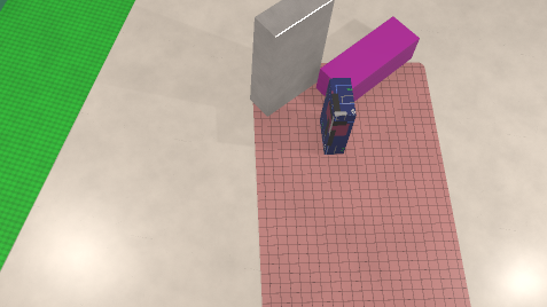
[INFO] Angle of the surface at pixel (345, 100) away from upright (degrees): 90
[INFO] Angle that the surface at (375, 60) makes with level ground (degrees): 0
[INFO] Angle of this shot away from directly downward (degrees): 30
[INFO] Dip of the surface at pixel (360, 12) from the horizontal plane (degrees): 0
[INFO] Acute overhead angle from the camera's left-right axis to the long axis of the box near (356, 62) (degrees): 42
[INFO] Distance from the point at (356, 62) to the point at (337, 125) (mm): 156
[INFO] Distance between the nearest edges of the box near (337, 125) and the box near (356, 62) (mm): 16
